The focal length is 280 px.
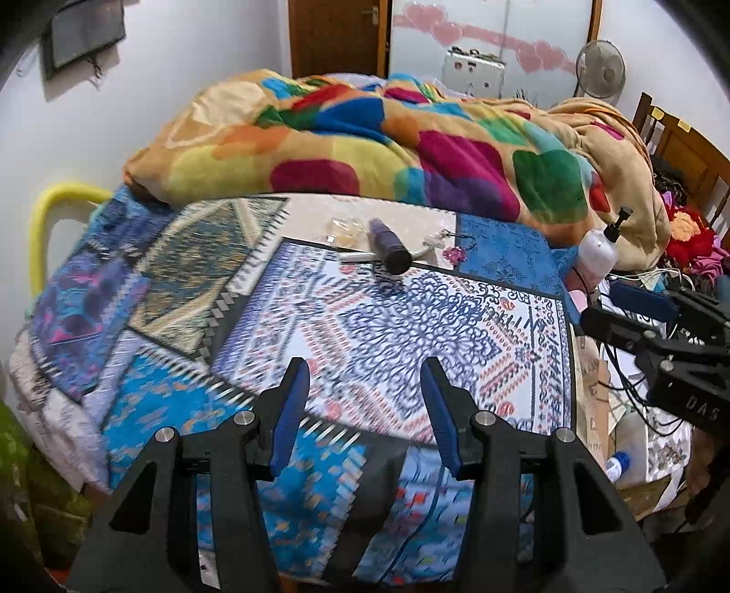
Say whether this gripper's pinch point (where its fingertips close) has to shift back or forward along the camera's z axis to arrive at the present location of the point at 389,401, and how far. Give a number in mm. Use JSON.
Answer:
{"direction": "forward", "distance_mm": 74}

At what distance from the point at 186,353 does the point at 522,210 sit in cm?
46.9

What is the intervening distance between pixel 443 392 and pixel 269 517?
17.8 centimetres

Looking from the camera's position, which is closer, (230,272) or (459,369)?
(459,369)

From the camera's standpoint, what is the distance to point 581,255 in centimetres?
34.1

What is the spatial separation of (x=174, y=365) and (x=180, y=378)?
1.8 centimetres

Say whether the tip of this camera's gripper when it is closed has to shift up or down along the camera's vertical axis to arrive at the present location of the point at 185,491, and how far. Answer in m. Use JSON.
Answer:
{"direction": "down", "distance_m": 0.019}

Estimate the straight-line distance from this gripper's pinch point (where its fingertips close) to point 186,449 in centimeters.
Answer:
8.8

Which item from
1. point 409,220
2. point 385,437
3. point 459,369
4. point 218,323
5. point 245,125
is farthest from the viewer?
point 245,125

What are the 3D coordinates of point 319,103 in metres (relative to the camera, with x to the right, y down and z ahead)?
(-0.100, -0.407, 0.486)

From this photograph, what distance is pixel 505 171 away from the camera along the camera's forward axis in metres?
0.374

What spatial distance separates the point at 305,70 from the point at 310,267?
2.734 meters

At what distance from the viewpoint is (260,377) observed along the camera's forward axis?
0.214m

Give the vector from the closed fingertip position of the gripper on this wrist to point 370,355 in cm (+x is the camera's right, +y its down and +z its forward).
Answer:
(0.4, 1.5, 9.8)

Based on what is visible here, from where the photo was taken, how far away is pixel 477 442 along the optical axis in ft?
0.224

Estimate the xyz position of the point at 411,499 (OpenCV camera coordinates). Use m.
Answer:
(0.032, 0.147, 0.160)

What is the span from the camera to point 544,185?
0.361m

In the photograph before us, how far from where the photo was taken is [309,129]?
46.0cm

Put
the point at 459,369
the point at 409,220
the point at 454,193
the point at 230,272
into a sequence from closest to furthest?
the point at 459,369 → the point at 230,272 → the point at 409,220 → the point at 454,193

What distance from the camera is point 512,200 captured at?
1.178ft

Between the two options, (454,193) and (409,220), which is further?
(454,193)

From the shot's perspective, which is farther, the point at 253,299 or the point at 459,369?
the point at 253,299

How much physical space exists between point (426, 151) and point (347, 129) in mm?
144

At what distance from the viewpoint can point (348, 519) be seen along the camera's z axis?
15.5cm

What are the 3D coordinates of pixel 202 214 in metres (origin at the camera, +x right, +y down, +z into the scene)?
(-0.246, -0.122, 0.354)

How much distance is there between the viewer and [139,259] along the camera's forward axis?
0.291 meters

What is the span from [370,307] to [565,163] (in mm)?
413
